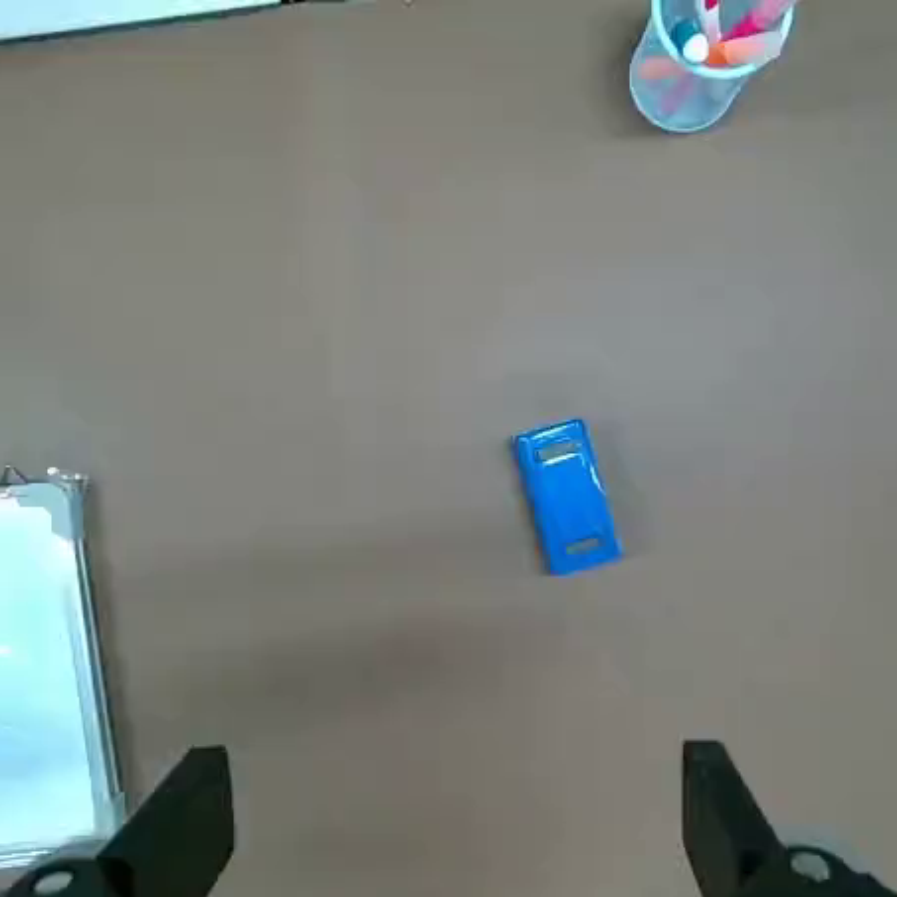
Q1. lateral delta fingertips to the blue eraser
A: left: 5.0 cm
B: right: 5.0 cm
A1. B

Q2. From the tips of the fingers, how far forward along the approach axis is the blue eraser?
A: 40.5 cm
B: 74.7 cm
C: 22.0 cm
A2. A

